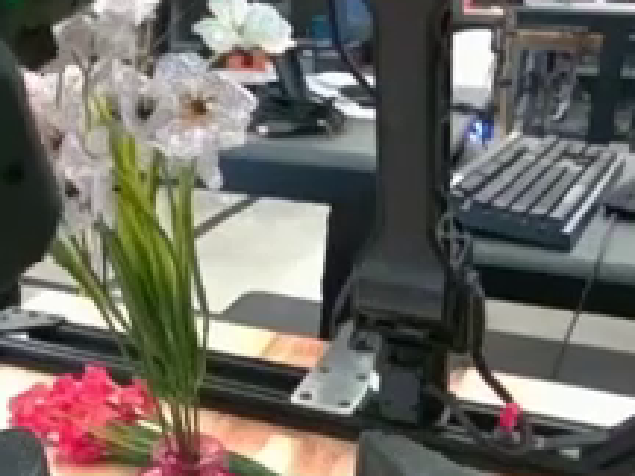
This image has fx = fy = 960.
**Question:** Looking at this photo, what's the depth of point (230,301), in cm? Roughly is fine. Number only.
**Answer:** 309

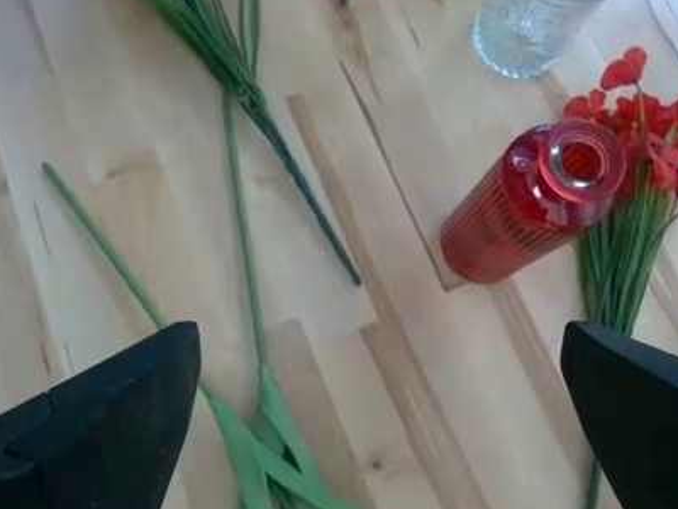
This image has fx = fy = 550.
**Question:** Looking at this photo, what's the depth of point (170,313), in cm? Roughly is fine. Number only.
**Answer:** 32

